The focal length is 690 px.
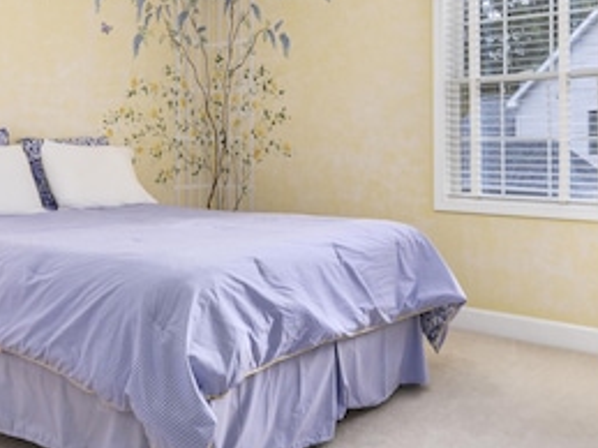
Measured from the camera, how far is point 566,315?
3.88 meters

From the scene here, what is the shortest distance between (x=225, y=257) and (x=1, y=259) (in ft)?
2.80

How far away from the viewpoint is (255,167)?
5.07 m

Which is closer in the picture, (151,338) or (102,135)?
(151,338)

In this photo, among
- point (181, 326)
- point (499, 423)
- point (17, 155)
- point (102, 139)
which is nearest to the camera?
point (181, 326)

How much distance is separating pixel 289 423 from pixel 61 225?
1331 millimetres

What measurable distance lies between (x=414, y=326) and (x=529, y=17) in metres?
1.90

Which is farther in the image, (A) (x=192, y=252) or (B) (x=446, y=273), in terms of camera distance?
(B) (x=446, y=273)

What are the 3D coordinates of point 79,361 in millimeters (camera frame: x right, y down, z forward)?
(-658, 402, 2047)

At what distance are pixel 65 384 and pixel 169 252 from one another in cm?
53

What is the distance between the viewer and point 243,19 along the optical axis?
4.96 meters

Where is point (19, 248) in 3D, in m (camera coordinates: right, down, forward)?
(-1.03, 0.09, 2.46)

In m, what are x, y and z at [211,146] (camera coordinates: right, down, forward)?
(-0.69, -0.60, 5.20)

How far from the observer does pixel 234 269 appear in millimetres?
2210

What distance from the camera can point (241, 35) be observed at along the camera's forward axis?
4.99m

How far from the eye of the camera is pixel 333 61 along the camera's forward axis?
14.9ft

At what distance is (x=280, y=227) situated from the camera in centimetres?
298

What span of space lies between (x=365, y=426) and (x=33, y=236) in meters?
1.47

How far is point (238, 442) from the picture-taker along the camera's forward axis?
221 cm

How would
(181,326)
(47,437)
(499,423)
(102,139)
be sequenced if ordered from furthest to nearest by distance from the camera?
(102,139) > (499,423) > (47,437) > (181,326)

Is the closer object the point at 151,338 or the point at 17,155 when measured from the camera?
the point at 151,338

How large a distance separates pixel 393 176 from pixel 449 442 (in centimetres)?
205

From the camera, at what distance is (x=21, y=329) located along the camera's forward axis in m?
2.22
